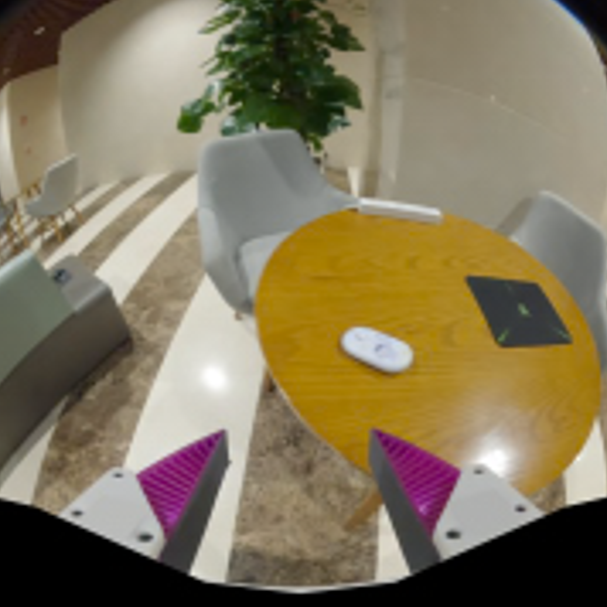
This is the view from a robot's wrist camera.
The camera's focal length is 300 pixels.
nearer item, the dark square mat vs pixel 250,557: The dark square mat
foreground pick, the floor seen at 131,369 vs pixel 342,141: The floor seen at 131,369
round wooden counter in view: Yes
